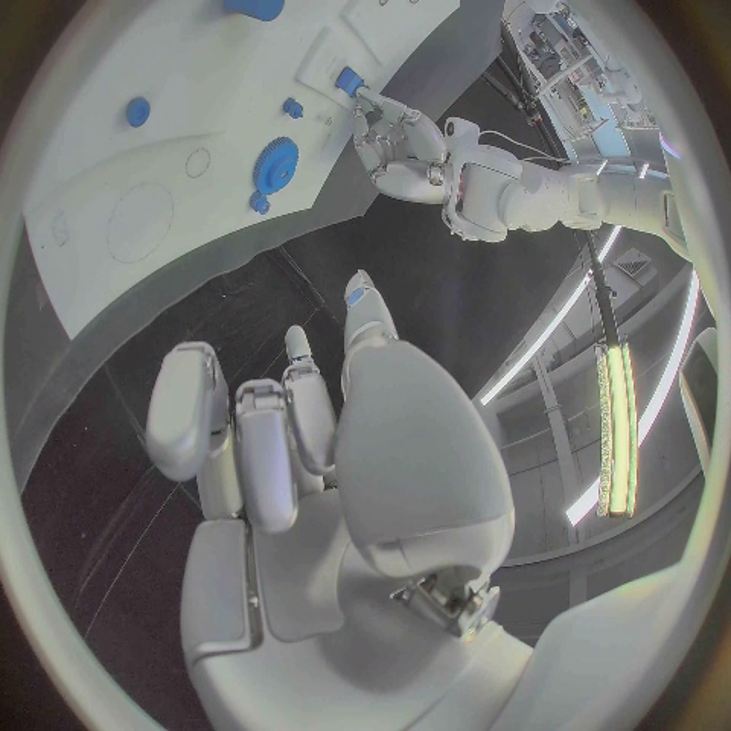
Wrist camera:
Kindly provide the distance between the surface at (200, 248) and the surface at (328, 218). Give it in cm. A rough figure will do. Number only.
37

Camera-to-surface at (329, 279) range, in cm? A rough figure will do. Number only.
100

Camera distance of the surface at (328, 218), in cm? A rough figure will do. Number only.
49

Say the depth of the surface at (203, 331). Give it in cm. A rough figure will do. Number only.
58

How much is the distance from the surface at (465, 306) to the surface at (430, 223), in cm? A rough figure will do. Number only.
41

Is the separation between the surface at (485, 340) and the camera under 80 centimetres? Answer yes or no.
No.

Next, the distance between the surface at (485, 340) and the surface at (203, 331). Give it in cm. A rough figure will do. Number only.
139

